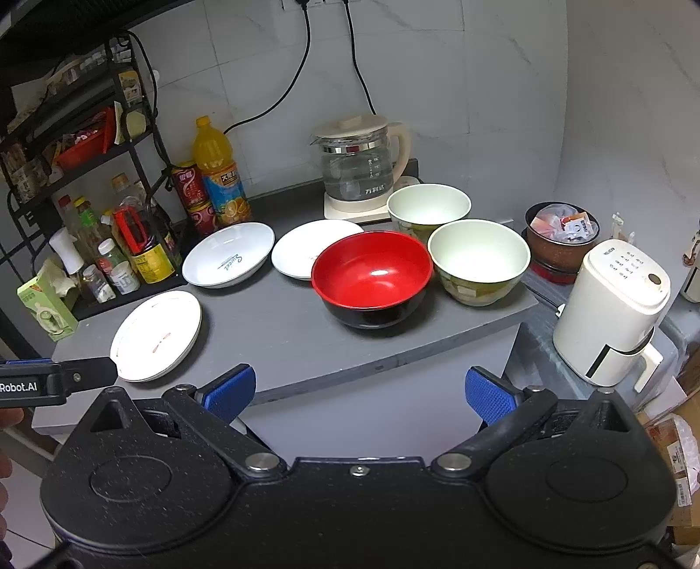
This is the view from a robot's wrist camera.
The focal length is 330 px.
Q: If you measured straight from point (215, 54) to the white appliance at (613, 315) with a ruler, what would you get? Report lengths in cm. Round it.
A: 93
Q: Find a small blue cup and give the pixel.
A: not in this picture
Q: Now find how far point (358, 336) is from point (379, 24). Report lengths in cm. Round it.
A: 66
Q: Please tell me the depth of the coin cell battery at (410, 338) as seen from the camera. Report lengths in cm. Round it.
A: not in frame
